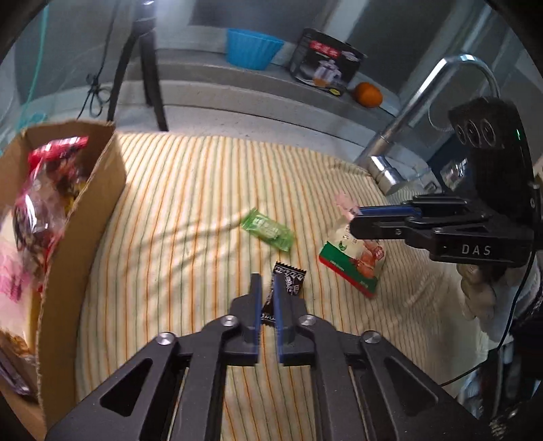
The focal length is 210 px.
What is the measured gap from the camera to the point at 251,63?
287mm

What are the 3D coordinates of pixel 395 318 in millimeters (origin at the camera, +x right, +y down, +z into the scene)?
(147, 106, 189)

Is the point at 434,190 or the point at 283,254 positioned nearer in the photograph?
the point at 283,254

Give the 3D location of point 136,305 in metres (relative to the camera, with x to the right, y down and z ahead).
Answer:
(-0.096, 0.058, 0.124)

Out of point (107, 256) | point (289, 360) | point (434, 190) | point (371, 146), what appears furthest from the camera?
point (434, 190)

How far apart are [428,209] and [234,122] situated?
0.320 metres

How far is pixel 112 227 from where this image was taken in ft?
0.467

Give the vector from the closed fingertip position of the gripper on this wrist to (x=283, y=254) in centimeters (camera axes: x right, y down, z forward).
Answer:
(1.4, -0.9, 5.5)

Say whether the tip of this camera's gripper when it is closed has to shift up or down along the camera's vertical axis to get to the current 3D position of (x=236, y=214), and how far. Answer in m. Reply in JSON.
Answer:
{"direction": "up", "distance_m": 0.045}

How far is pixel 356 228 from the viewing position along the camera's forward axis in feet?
0.481

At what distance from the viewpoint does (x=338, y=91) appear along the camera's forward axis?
0.344m

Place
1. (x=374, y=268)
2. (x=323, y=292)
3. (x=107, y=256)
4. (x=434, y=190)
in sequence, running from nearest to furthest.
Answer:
(x=107, y=256) < (x=323, y=292) < (x=374, y=268) < (x=434, y=190)

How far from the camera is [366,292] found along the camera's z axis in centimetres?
19.0

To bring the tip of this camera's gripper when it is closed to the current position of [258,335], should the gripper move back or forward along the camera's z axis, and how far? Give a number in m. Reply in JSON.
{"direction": "back", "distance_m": 0.057}

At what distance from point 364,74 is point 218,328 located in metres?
0.657

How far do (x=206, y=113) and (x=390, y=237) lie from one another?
1.138 ft

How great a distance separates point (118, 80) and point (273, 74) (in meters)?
0.270

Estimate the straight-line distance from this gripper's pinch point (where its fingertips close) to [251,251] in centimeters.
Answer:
5.0

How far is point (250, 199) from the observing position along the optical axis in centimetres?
20.7

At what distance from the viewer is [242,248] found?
176mm

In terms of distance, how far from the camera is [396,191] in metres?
0.316

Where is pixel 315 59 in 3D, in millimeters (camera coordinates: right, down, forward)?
(87, -303, 284)

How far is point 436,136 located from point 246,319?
704 millimetres

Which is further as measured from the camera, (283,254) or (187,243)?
(283,254)

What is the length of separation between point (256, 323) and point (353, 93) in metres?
0.514

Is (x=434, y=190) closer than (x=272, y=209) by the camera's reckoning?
No

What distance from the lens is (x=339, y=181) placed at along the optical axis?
0.274 m
